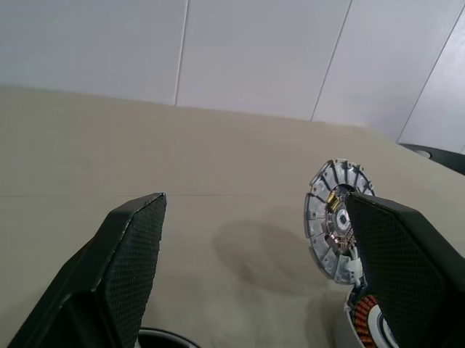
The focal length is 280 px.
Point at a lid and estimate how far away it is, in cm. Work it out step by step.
Position in the image: (328, 228)
Edge pixels: (328, 276), (344, 159)
Size in pixels = √((344 − 328)² + (276 − 159)²) = 118 px
Physical size ≈ 8.8 cm
Depth = focal length × physical size ÷ size in pixels = 280 × 8.8 ÷ 118 = 20.9 cm
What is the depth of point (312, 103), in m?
0.777
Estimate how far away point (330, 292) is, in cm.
23.1
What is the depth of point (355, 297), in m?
0.201
